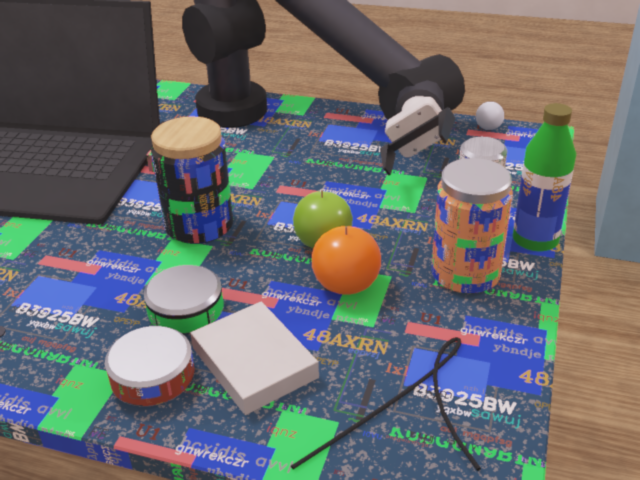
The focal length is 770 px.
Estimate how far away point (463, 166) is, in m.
0.843
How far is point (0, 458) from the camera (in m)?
1.643
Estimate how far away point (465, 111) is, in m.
2.883
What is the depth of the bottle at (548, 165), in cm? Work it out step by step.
Physical span ~ 18.2 cm
Edge pixels: (535, 250), (558, 103)
Span in the image = sqrt((558 - 535)**2 + (250 - 103)**2) = 149 px
Depth = focal length * physical span / span in the image = 770 * 18.2 / 149 = 94.1 cm
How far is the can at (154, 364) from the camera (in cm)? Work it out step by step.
Physical span ~ 8.2 cm
Edge pixels: (107, 374), (192, 358)
Span in the image = sqrt((192 - 107)**2 + (374 - 358)**2) = 86 px
Depth = focal length * physical span / span in the image = 770 * 8.2 / 86 = 73.4 cm
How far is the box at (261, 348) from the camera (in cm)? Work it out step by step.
Physical span ~ 8.9 cm
Edge pixels: (220, 381), (287, 329)
Span in the image = sqrt((287 - 220)**2 + (381 - 329)**2) = 85 px
Depth = focal length * physical span / span in the image = 770 * 8.9 / 85 = 80.6 cm
